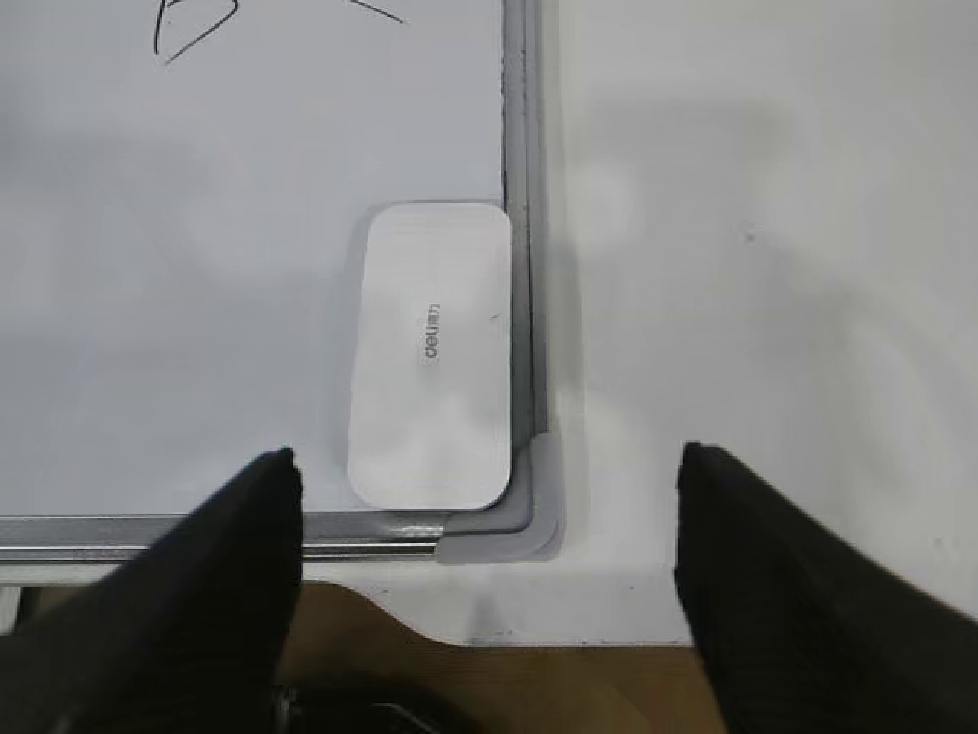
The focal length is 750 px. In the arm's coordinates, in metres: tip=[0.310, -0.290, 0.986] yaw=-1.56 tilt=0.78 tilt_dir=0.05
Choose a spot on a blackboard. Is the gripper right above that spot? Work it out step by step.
Blackboard: pixel (527, 184)
Going straight down, the gripper lands at: (496, 569)
Offset right in the image ~ 0.019 m
Offset up in the image ~ 0.175 m
Image right, in the arm's axes = (cos(yaw), sin(yaw)) = (cos(-1.56), sin(-1.56)) = (0.011, -1.000)
Image up, in the arm's axes = (-sin(yaw), cos(yaw)) = (1.000, 0.011)
Move = offset right * image right + offset up * image up = 0.019 * (0.011, -1.000) + 0.175 * (1.000, 0.011) = (0.175, -0.017) m
Target = tip + move = (0.310, -0.290) + (0.175, -0.017) = (0.485, -0.307) m
Length of the move = sqrt(0.175**2 + (-0.017)**2) = 0.176 m
Lined up (within 0.02 m)? 0.176 >= 0.02, so no
